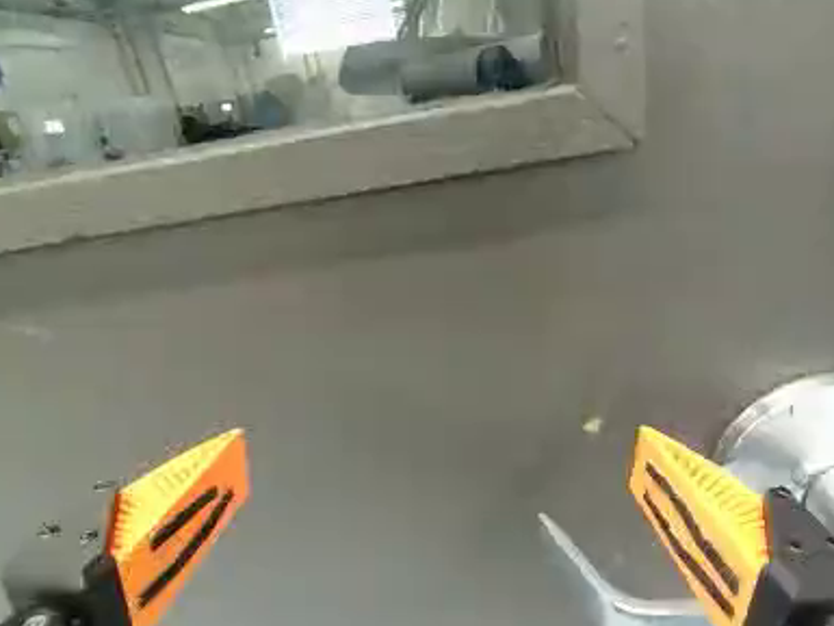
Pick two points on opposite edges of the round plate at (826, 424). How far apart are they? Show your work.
Real size ≈ 3.8 cm
Opposite edges: (826, 471), (828, 374)
Size in the image = √((828 − 826)² + (471 − 374)²) = 97 px
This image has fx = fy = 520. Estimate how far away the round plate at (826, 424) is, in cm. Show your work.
Distance from the camera = focal length × real size ÷ size in the image = 520 × 3.8 ÷ 97 = 20.4 cm
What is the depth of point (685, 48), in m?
0.16
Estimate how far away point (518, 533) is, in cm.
23.6
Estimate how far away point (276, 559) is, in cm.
24.7
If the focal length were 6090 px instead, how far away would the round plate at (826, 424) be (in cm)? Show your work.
Distance from the camera = focal length × real size ÷ size in the image = 6090 × 3.8 ÷ 97 = 238.6 cm
